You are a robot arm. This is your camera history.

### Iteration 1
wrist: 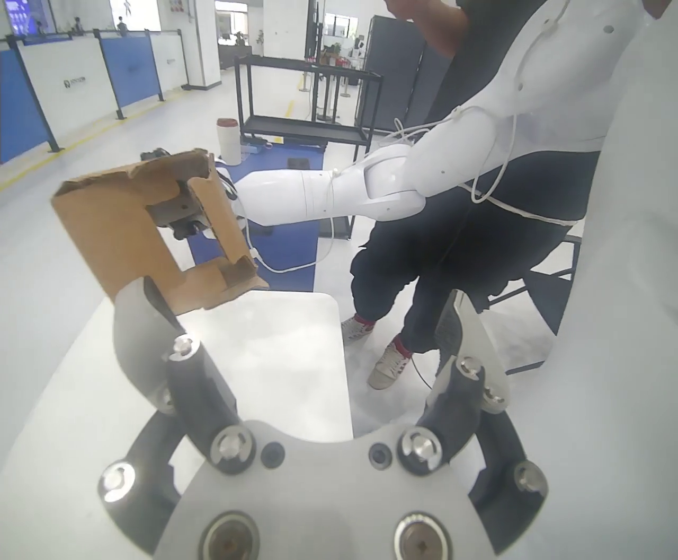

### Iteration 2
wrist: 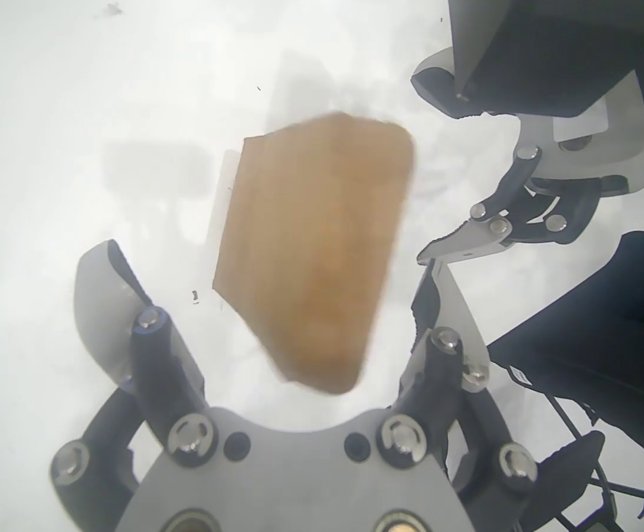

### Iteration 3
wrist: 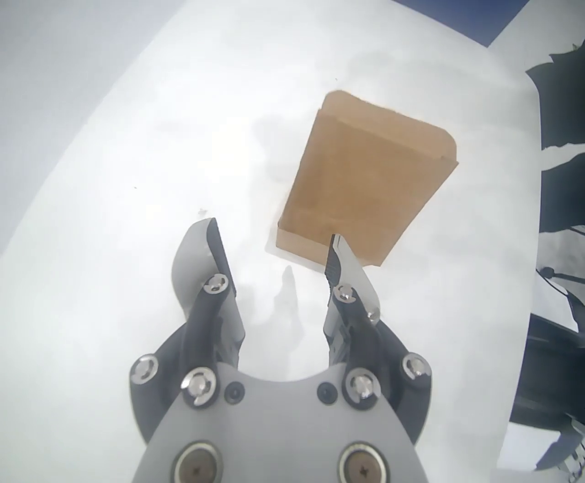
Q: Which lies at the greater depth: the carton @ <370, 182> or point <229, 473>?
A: The carton @ <370, 182>.
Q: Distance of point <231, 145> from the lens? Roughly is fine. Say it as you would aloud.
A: Twenty-six centimetres.
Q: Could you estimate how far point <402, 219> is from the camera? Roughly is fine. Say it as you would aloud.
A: Fourteen centimetres.
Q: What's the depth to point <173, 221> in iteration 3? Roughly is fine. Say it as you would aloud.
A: Twenty-three centimetres.
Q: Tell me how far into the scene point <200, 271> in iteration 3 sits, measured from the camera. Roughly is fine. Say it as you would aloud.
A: Nine centimetres.
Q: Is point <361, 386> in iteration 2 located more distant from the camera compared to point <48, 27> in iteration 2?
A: Yes.
